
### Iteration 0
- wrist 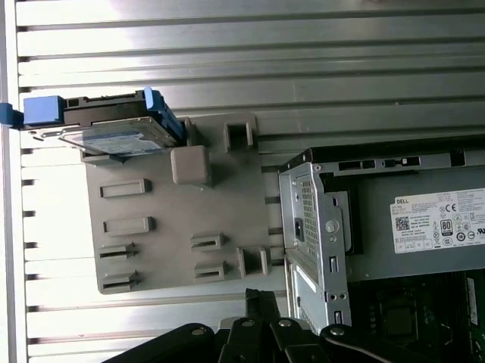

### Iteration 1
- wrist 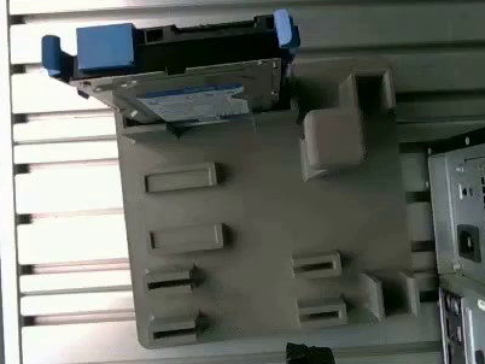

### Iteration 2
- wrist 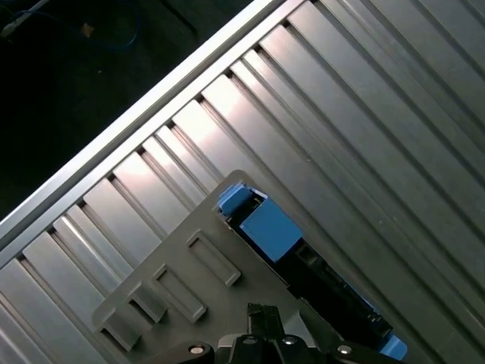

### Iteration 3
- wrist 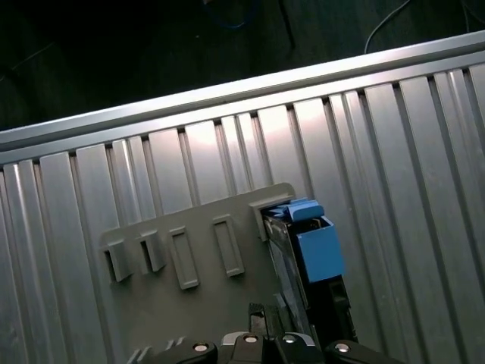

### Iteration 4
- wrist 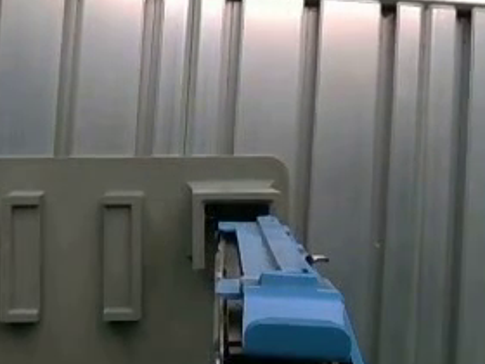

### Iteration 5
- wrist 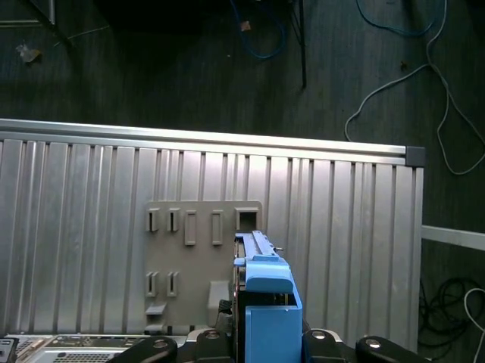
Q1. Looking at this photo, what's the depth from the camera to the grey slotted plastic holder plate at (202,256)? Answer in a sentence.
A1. I'd estimate 0.528 m.

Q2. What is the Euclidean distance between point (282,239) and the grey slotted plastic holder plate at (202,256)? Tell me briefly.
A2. About 0.147 m.

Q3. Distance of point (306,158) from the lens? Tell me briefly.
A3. About 0.555 m.

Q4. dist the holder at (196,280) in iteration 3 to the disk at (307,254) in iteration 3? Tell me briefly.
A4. About 0.170 m, straight-line.

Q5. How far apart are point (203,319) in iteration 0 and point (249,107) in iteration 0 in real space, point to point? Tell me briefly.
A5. Roughly 0.276 m.

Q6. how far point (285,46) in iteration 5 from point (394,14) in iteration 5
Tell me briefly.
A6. Around 0.584 m, point to point.

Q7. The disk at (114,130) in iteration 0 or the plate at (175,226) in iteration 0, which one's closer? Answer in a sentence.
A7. The closer one is the disk.

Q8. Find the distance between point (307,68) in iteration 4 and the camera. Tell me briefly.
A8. Approximately 0.345 m.

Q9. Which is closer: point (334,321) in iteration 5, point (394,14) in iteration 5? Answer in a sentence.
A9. Pretty sure it's point (334,321) in iteration 5.

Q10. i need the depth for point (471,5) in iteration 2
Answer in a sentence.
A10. I'd say 0.329 m.

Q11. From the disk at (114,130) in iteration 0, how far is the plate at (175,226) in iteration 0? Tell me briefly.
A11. Around 0.158 m, point to point.

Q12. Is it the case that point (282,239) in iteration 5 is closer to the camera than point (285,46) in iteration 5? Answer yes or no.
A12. Yes.

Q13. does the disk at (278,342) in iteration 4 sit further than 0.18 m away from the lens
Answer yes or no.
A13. No.

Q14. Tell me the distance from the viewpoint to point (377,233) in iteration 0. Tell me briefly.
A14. Maybe 0.224 m.

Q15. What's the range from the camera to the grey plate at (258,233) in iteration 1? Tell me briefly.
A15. Depth: 0.371 m.

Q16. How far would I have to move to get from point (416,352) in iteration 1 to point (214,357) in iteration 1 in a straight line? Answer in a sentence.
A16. It's about 0.160 m.

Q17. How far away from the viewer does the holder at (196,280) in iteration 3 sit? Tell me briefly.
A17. Roughly 0.294 m.

